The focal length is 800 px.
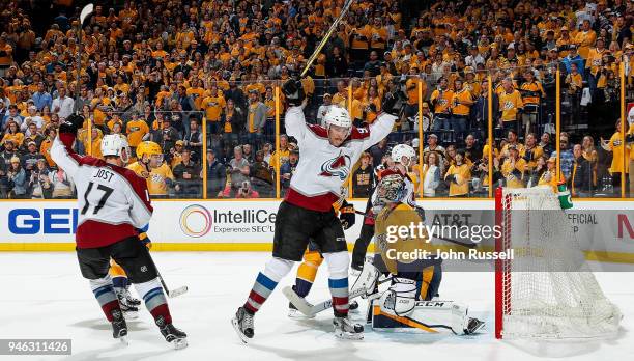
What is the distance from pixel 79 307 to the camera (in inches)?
252

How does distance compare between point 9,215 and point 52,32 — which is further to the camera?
point 52,32

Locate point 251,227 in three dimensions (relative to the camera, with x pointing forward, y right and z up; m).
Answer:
(11.07, -0.91, -0.65)

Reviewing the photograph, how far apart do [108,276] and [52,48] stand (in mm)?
12488

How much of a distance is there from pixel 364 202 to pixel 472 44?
168 inches

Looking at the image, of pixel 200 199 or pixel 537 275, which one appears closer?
pixel 537 275

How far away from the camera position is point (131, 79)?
14.9m

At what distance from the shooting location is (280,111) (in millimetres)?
10781

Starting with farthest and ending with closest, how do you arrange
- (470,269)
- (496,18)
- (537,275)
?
(496,18)
(470,269)
(537,275)

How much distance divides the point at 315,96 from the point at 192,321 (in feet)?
17.2

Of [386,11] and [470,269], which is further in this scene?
[386,11]

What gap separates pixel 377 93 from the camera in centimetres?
1055

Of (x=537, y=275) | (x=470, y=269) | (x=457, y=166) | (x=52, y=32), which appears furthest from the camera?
(x=52, y=32)

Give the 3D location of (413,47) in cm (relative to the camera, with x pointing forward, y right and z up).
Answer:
(1374, 166, 227)

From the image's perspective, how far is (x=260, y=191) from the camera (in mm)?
10984

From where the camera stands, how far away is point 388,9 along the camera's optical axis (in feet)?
49.2

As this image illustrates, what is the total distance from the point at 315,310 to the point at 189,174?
225 inches

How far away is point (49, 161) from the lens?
1140cm

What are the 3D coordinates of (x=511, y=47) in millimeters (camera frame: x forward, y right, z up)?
(12406, 2996, 2054)

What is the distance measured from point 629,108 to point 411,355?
5.99 metres

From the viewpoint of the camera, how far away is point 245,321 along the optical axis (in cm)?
496

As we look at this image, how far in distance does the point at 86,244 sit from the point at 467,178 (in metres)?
6.39

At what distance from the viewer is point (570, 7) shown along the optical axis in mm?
13578
